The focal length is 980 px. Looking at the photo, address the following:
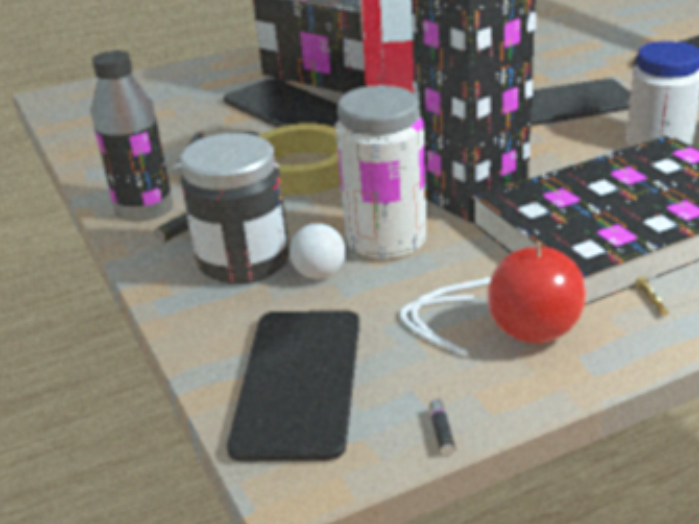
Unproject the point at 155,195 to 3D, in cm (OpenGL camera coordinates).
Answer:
(-16.6, 5.6, -87.5)

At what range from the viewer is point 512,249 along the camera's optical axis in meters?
0.80

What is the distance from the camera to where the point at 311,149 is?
0.98 m

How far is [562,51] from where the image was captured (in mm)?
1169

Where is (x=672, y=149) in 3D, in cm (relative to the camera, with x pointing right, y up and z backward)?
(29.3, 10.3, -87.8)

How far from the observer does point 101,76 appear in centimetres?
82.5

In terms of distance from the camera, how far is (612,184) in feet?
2.72

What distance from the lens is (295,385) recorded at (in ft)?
2.17

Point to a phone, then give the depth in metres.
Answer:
(297,389), 0.658 metres

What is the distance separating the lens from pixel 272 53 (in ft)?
3.70

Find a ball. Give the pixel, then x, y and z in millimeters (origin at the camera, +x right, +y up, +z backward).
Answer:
(318, 251), at (-23, 7, -758)

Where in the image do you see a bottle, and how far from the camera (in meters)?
(128, 140), 0.842 meters

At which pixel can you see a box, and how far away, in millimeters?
(472,72), 773 millimeters

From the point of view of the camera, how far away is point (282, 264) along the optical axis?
793 mm
